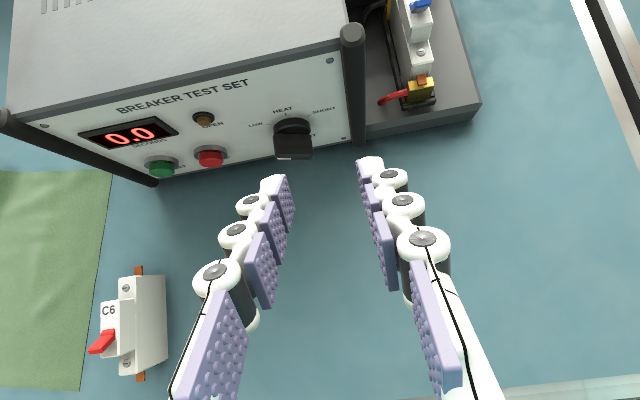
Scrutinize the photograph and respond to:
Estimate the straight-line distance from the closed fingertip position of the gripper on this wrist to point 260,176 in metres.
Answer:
0.205

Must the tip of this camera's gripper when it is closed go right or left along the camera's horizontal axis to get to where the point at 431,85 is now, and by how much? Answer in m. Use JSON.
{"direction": "right", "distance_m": 0.095}

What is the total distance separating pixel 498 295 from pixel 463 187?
104 millimetres

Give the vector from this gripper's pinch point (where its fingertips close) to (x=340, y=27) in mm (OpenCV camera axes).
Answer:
(10, -101, 32)

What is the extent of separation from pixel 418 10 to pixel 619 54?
0.239 meters

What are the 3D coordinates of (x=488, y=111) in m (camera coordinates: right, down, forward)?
(0.172, -0.090, 0.321)

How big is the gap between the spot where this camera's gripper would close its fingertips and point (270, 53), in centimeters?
9.9

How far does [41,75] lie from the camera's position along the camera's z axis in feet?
0.677

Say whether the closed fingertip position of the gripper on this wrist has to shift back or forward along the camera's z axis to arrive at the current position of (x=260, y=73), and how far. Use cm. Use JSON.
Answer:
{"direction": "forward", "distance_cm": 4.8}

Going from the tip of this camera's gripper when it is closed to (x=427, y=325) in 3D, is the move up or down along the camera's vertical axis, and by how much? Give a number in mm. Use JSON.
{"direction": "down", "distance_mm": 26}

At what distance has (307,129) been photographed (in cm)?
26.3

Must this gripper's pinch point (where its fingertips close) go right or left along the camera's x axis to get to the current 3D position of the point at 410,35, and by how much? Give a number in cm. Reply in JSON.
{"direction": "right", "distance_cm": 7.1}

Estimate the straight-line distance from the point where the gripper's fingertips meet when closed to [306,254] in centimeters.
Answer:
17.7

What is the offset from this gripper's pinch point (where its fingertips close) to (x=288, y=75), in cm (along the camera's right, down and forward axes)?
(-2.2, -8.2, 5.4)

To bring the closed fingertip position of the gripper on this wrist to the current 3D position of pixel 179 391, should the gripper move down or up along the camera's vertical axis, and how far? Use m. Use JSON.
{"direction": "down", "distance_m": 0.039}

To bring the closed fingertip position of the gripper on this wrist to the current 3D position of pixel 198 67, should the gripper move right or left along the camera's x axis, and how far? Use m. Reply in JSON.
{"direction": "left", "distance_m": 0.075}

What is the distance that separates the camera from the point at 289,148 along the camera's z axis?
0.258 meters

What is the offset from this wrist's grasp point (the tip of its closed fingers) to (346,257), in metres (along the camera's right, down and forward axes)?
(0.024, 0.056, 0.161)

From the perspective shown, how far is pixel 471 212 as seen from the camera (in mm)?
303

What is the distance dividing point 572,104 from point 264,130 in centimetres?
30.1
